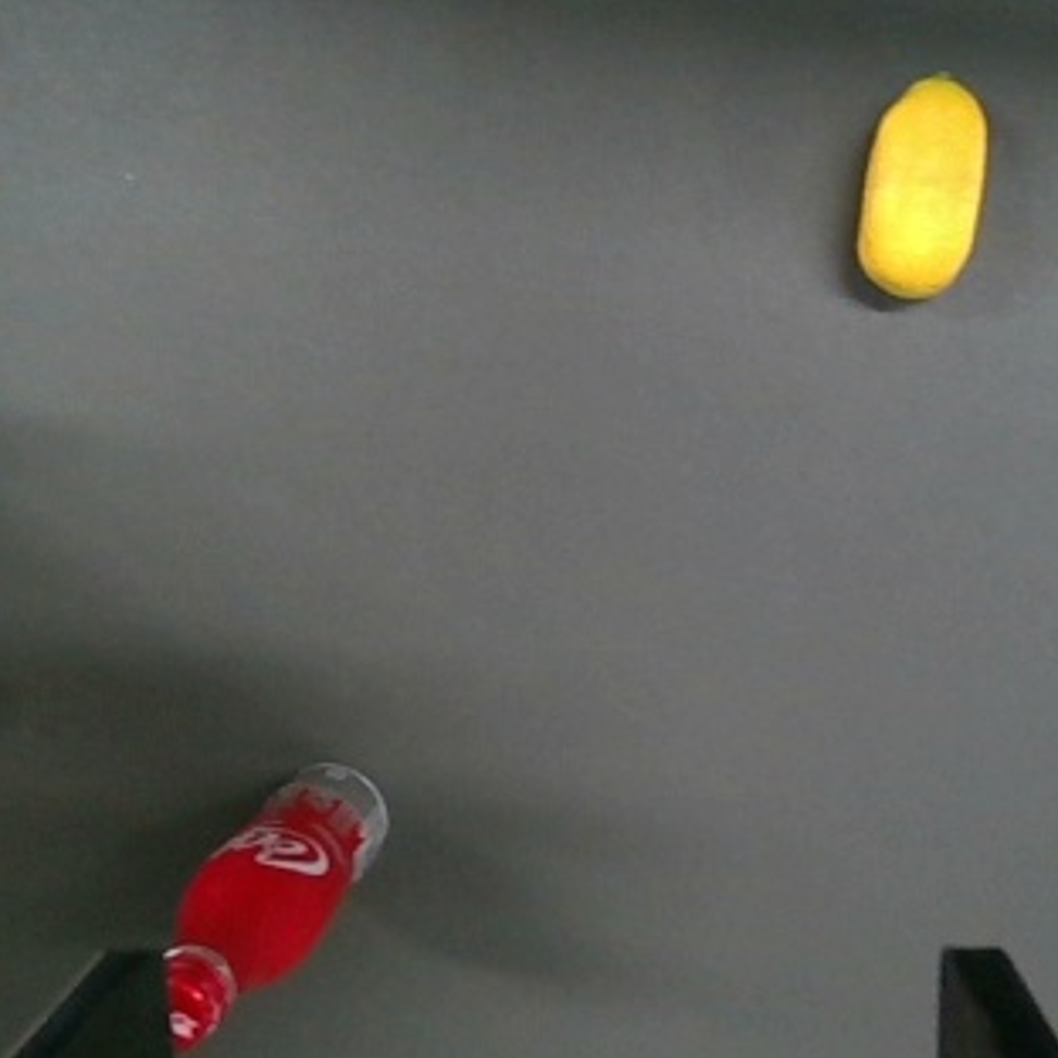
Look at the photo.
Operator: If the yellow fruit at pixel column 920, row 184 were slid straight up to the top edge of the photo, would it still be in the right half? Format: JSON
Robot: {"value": "yes"}
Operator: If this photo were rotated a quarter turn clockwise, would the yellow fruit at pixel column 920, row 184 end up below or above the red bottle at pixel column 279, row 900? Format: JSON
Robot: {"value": "below"}
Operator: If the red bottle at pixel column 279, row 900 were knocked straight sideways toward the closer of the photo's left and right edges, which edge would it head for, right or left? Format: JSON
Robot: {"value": "left"}
